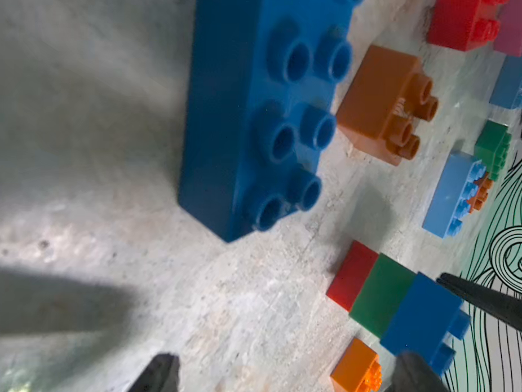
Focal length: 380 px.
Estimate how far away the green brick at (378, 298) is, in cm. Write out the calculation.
True span ≈ 3.2 cm
Opposite edges: (363, 326), (399, 263)
Span in pixels = sqrt((399 - 363)^2 + (326 - 263)^2) = 73 px
Distance = focal length * true span / span in pixels = 380 * 3.2 / 73 = 16.7 cm
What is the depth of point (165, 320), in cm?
10.9
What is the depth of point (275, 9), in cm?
7.1
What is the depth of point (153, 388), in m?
0.079
